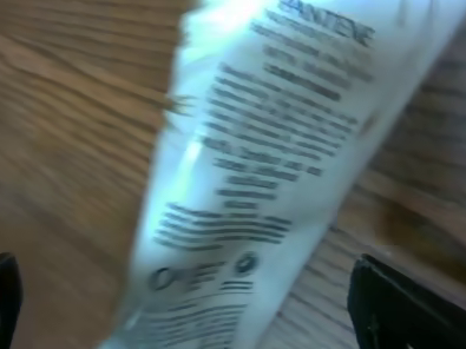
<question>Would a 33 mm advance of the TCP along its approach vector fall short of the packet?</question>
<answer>no</answer>
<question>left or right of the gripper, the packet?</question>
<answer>The answer is right.</answer>
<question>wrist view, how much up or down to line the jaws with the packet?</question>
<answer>About 63 mm up.</answer>
